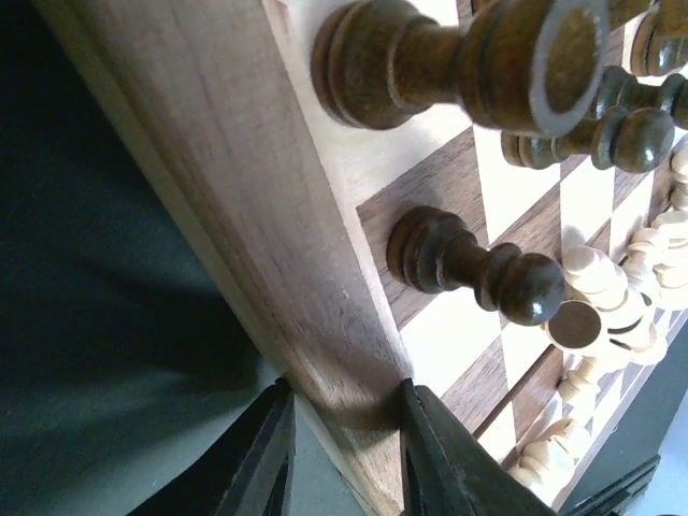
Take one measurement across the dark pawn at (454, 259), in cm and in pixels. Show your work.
Physical size ≈ 3.1 cm
Opposite edges: (390, 232), (559, 304)
Size in the image = √((559 − 390)² + (304 − 232)²) = 184 px
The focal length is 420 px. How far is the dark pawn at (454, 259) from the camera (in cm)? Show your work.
Distance = focal length × physical size ÷ size in the image = 420 × 3.1 ÷ 184 = 7.1 cm
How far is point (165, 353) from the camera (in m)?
0.083
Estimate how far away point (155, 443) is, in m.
0.088
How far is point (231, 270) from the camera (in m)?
0.059
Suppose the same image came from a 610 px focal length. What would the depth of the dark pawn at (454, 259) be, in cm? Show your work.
Distance = focal length × physical size ÷ size in the image = 610 × 3.1 ÷ 184 = 10.3 cm
